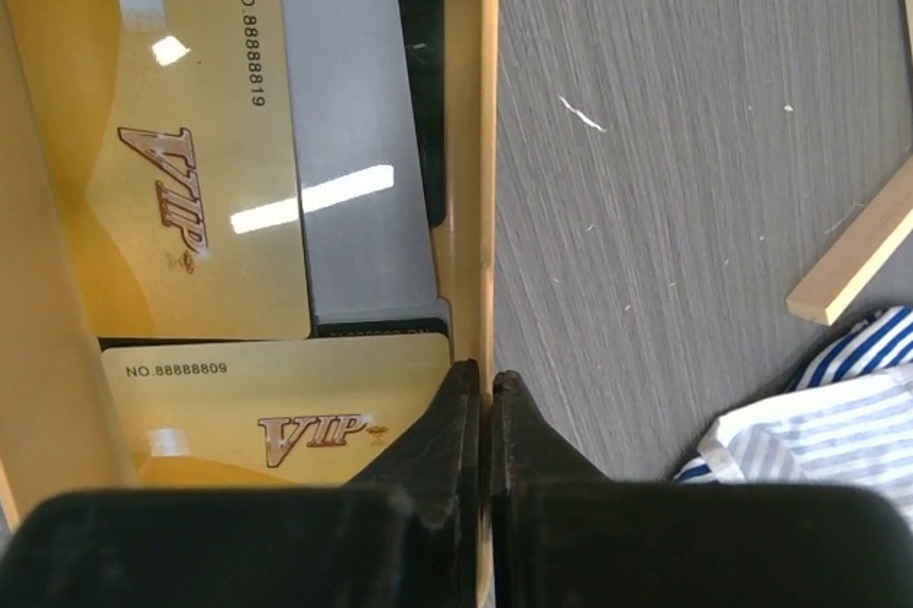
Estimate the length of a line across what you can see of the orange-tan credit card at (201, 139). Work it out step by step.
True size ≈ 5.4 cm
Edge pixels: (44, 154), (291, 131)
Apparent size = √((291 - 44)² + (154 - 131)²) = 248 px
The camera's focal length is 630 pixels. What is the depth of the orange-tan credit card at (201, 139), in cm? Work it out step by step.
Distance from the camera = focal length × true size / apparent size = 630 × 5.4 / 248 = 13.7 cm
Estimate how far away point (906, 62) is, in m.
0.329
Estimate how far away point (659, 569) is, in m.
0.032
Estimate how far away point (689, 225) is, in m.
0.272
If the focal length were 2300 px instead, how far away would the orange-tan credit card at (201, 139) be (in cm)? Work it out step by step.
Distance from the camera = focal length × true size / apparent size = 2300 × 5.4 / 248 = 50.1 cm
